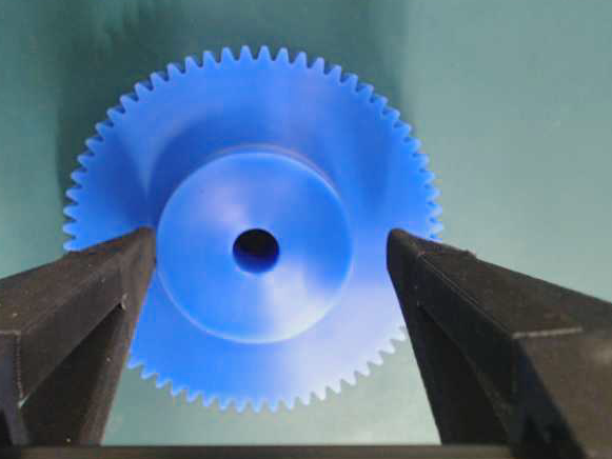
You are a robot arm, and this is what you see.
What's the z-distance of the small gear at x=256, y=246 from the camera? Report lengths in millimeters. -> Looks like 182 millimeters.
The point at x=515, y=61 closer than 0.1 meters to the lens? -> Nope
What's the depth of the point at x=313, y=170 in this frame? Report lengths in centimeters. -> About 17.2 centimeters.
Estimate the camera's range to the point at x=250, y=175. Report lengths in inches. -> I'd estimate 6.7 inches.
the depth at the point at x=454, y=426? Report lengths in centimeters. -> Depth: 12.8 centimeters.
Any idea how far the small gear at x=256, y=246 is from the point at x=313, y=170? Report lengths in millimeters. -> Around 27 millimeters, point to point.
